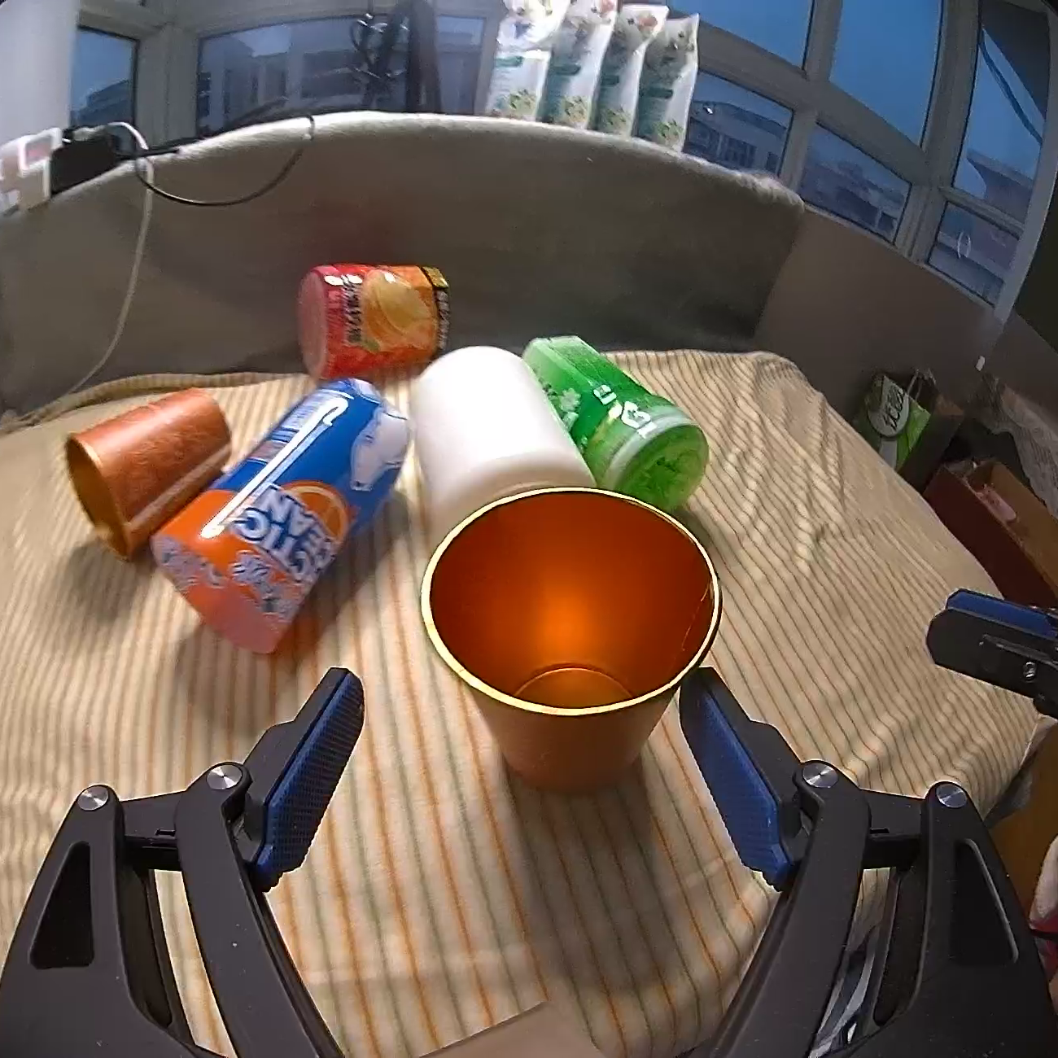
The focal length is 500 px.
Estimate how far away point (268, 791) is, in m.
0.07
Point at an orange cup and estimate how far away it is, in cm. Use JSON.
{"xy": [140, 465], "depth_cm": 18.2}
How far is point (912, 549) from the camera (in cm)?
27.3
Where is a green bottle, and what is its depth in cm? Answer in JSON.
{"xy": [637, 442], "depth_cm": 22.0}
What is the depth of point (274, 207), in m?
0.28
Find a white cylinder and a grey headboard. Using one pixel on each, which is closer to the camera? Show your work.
White cylinder: at (488, 435), depth ≈ 19.2 cm
Grey headboard: at (619, 244), depth ≈ 38.7 cm
Depths: 19.2 < 38.7
Closer: white cylinder
